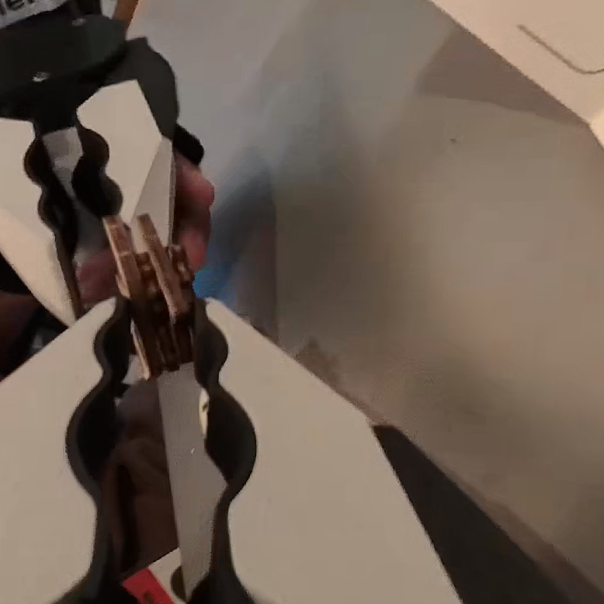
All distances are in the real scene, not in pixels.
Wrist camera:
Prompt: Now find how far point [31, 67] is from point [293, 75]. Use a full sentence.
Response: Going straight from point [293, 75] to point [31, 67] covers 113 millimetres.

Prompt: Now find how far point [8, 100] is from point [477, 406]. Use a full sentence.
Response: Going straight from point [477, 406] to point [8, 100] covers 195 millimetres.

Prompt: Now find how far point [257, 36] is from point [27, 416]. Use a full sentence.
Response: Going straight from point [27, 416] to point [257, 36] covers 299 millimetres.

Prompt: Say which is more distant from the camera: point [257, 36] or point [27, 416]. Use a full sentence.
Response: Between point [257, 36] and point [27, 416], the more distant from the lens is point [257, 36].

